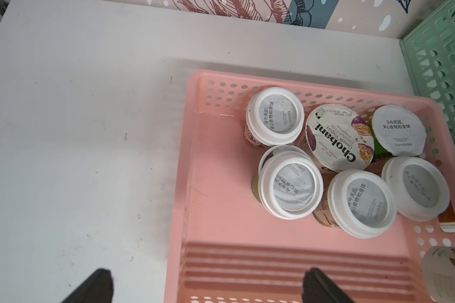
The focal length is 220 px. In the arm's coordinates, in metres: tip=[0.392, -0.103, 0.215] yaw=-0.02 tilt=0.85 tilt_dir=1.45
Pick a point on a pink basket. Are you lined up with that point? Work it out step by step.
Pink basket: pixel (241, 256)
Where the gripper would land if lowered straight down: (191, 255)
Offset right in the picture ~ 0.066 m
Offset up in the picture ~ -0.002 m
Picture right, in the arm's axes = (cos(yaw), sin(yaw)) = (cos(-0.02), sin(-0.02)) = (1.000, -0.020)
Picture up, in the arm's axes = (-sin(yaw), cos(yaw)) = (0.020, 1.000)
Move = offset right * picture right + offset up * picture up = 0.066 * (1.000, -0.020) + (-0.002) * (0.020, 1.000) = (0.066, -0.003) m
New position = tip + move = (0.392, -0.103) + (0.066, -0.003) = (0.458, -0.106) m
Length of the move = sqrt(0.066**2 + (-0.003)**2) = 0.066 m
Lined up (within 0.02 m)? 0.066 >= 0.02, so no
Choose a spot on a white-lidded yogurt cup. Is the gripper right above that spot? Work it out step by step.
White-lidded yogurt cup: pixel (274, 114)
Where the gripper would land if lowered straight down: (191, 255)
Offset right in the picture ~ 0.099 m
Offset up in the picture ~ 0.156 m
Picture right, in the arm's axes = (cos(yaw), sin(yaw)) = (cos(-0.02), sin(-0.02)) = (1.000, -0.020)
Picture up, in the arm's axes = (-sin(yaw), cos(yaw)) = (0.020, 1.000)
Move = offset right * picture right + offset up * picture up = 0.099 * (1.000, -0.020) + 0.156 * (0.020, 1.000) = (0.102, 0.154) m
New position = tip + move = (0.392, -0.103) + (0.102, 0.154) = (0.494, 0.051) m
Length of the move = sqrt(0.102**2 + 0.154**2) = 0.185 m
Lined up (within 0.02 m)? 0.185 >= 0.02, so no
